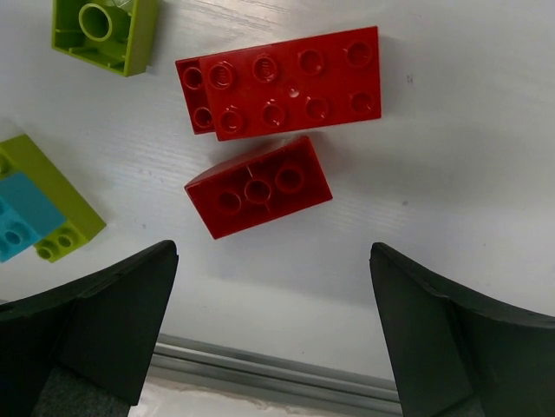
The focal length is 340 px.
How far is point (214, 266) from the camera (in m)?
0.21
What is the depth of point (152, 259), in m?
0.12
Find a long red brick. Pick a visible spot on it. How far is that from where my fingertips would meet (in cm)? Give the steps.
Where the fingertips would meet: at (271, 249), depth ≈ 14.9 cm
Long red brick: at (290, 82), depth ≈ 12.2 cm
Forward = object depth - fingertip depth = 12.2 - 14.9 = -2.7 cm
Right of the fingertips ≈ 0.8 cm
Down from the fingertips ≈ -6.3 cm
Straight-line distance = √(forward² + right² + down²) = √((-2.7)² + 0.8² + (-6.3)²) = 6.9 cm
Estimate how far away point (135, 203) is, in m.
0.19
